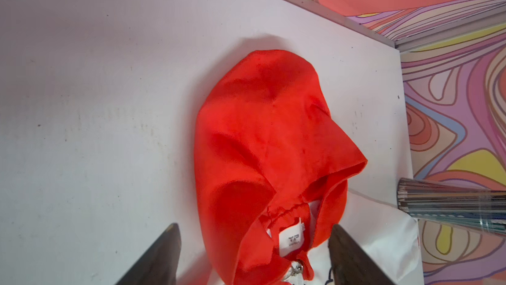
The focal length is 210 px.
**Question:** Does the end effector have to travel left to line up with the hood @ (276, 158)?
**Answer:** Nope

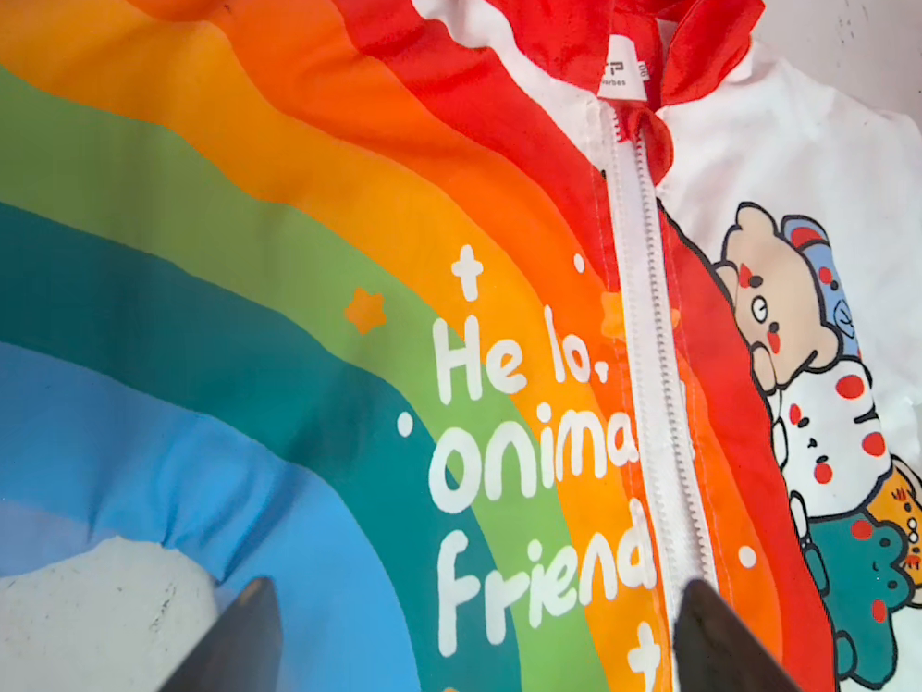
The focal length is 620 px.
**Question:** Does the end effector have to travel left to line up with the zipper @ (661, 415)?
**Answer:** Nope

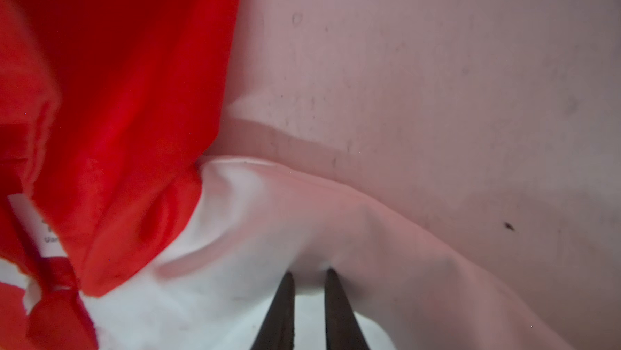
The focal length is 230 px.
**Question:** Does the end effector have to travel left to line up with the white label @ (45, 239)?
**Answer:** Yep

